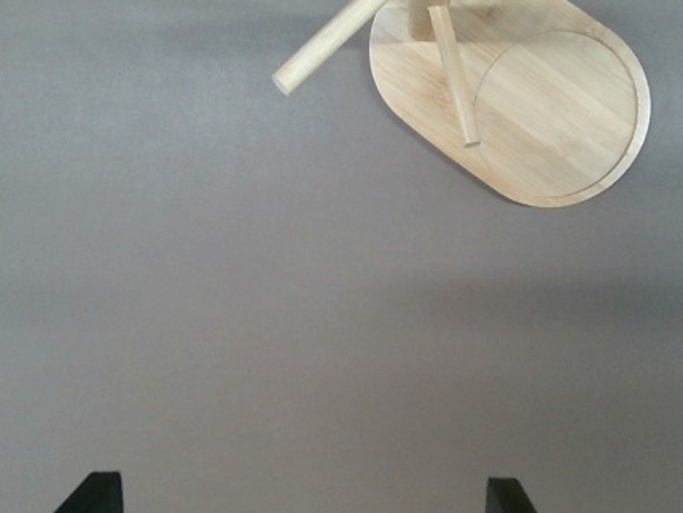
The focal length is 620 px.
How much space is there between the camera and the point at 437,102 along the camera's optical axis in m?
0.465

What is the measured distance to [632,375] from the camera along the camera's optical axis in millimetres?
503

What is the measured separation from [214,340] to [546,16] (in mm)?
362

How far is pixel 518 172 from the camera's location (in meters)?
0.471

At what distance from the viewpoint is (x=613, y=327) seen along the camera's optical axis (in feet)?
1.628

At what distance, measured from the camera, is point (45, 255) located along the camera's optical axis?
0.522 metres

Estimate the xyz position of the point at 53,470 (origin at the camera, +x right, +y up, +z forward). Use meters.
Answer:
(-0.267, -0.198, 0.562)

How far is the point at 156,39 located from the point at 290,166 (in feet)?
0.463

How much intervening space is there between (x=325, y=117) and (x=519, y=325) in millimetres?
229

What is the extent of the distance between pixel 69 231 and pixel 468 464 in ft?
1.292

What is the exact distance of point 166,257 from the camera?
0.513 m

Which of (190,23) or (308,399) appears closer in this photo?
(190,23)

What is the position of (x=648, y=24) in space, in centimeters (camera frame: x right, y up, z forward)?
(22.4, 16.9, 45.2)

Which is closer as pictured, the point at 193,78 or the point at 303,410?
the point at 193,78

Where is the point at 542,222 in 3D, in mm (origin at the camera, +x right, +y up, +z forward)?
(157, 27, 485)

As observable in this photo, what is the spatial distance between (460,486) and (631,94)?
34.8cm

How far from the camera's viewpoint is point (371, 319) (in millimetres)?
511

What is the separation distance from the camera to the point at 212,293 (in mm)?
517

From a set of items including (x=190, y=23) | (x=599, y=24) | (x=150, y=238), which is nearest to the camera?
(x=599, y=24)

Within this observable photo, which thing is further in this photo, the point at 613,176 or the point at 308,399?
the point at 308,399

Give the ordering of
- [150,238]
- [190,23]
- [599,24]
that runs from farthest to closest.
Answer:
[150,238] > [190,23] > [599,24]

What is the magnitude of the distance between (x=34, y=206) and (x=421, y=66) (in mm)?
334

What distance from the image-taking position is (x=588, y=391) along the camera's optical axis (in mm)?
508
